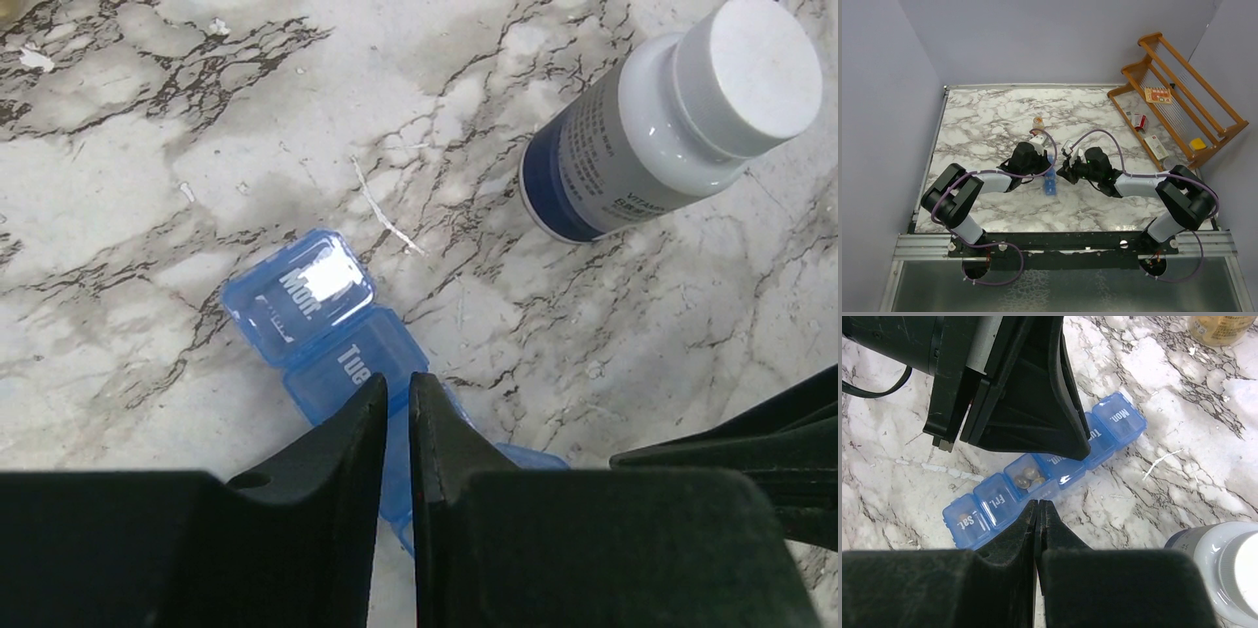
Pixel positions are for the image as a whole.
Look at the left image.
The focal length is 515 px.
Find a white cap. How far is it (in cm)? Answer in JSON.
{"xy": [753, 72], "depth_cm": 12.6}
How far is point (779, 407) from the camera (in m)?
0.134
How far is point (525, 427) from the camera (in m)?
0.192
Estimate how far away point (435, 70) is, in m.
0.197
